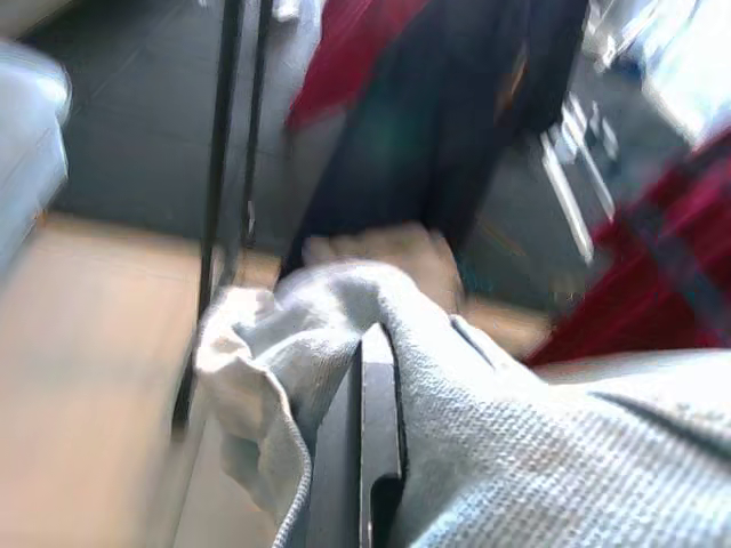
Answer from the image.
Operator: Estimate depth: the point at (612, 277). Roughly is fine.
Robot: Somewhere near 88 centimetres.
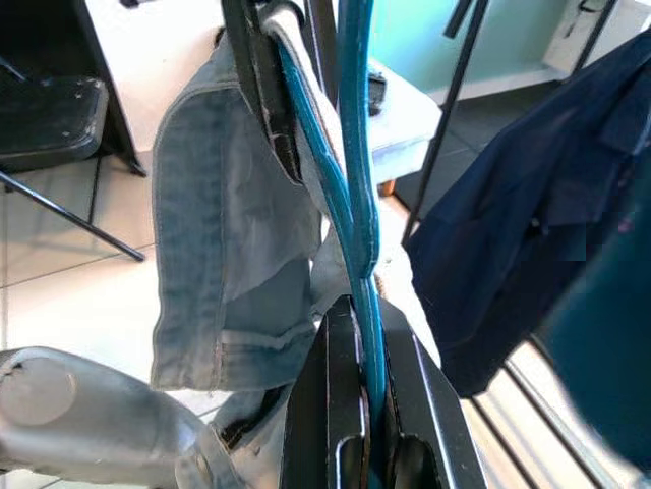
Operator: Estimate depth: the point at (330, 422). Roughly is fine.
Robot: Somewhere near 7 centimetres.
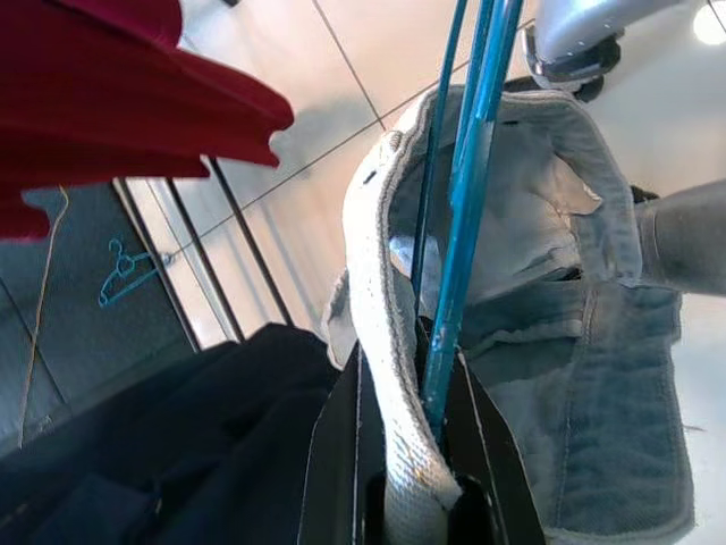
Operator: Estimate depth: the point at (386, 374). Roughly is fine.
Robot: Somewhere near 7 centimetres.
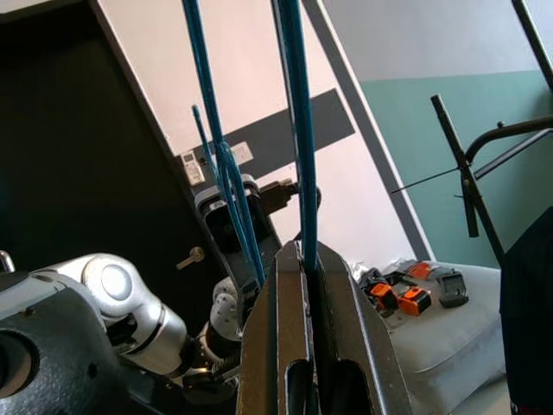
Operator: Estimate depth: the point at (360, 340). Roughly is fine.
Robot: Somewhere near 7 centimetres.
